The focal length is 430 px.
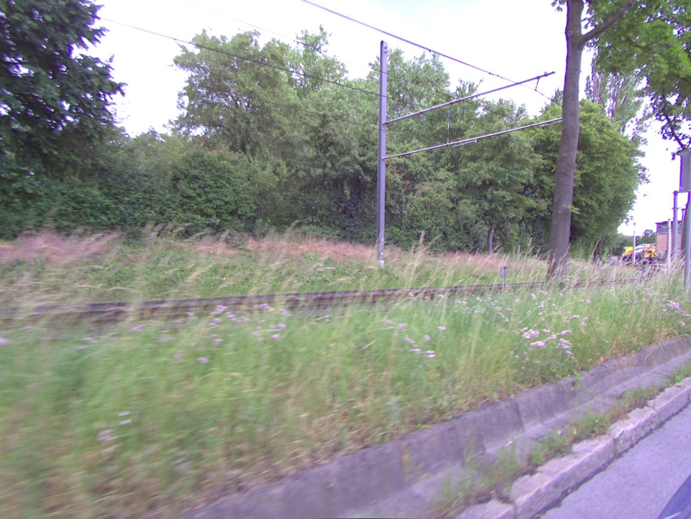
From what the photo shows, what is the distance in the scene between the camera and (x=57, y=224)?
14296 millimetres

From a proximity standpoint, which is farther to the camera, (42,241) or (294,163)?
(294,163)

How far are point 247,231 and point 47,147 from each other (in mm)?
7425

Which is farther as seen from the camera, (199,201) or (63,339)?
(199,201)

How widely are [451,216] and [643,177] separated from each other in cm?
4419

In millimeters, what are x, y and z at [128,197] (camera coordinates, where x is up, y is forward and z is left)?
(2066, 15348, 7568)

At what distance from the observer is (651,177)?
5630 centimetres

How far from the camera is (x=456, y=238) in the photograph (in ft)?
86.9

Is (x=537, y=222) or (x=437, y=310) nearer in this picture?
(x=437, y=310)

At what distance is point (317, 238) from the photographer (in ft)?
70.2

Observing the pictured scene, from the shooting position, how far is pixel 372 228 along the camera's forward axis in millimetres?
23594

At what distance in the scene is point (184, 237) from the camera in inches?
674

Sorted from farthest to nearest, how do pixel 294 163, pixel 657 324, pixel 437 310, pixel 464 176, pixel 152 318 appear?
pixel 464 176 → pixel 294 163 → pixel 152 318 → pixel 657 324 → pixel 437 310

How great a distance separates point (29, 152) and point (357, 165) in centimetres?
1243

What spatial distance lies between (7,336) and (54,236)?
7.26 m

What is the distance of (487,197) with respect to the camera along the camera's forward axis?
32.7 metres

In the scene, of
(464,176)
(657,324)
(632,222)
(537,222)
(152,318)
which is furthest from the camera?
(632,222)

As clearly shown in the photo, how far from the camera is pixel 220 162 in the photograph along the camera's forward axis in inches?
683

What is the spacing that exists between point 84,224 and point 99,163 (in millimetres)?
3129

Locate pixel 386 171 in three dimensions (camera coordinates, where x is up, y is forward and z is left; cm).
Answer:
(440, 2227, -217)

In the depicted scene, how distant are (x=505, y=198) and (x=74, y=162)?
76.9 feet

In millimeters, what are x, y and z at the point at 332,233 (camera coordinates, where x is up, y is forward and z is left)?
(1264, 21841, 629)

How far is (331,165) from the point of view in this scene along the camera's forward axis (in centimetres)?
2105
